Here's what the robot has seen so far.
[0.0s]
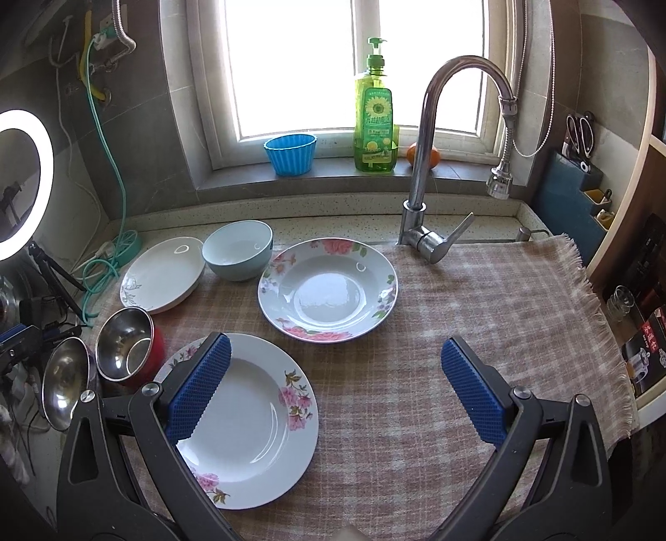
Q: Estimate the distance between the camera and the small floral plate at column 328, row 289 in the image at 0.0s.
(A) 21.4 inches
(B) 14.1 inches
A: B
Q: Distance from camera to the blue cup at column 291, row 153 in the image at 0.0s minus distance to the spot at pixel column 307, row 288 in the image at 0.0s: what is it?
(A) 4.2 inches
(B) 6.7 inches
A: A
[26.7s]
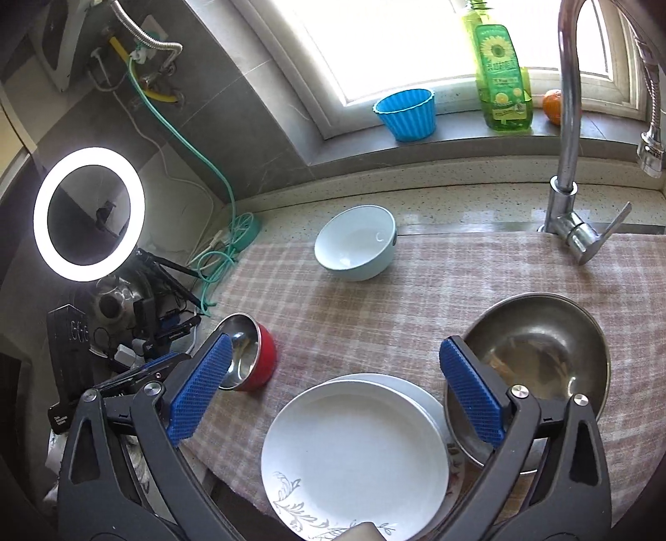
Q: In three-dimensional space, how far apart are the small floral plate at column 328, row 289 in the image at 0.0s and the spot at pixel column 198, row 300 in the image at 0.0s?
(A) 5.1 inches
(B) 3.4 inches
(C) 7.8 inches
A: C
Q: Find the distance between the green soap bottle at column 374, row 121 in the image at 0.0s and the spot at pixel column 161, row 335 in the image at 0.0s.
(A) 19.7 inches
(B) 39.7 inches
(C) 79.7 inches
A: A
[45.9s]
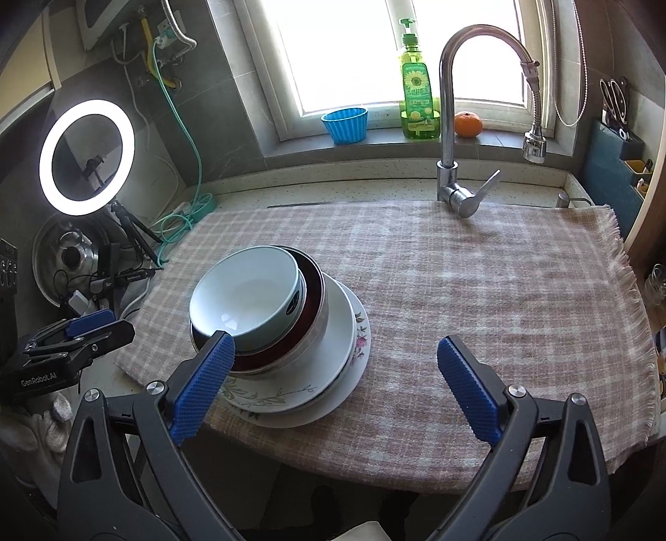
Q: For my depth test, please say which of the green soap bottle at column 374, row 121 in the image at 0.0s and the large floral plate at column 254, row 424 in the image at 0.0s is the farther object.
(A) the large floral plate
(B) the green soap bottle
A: B
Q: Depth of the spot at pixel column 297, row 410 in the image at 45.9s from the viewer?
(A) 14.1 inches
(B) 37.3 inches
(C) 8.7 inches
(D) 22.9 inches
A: C
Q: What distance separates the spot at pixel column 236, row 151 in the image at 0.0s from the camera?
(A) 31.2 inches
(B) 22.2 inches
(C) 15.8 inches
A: B
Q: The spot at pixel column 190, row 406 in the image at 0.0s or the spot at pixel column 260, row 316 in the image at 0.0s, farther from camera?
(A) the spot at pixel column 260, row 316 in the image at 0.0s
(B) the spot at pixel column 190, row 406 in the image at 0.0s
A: A
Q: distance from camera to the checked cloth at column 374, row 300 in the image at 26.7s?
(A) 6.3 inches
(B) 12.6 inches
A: B
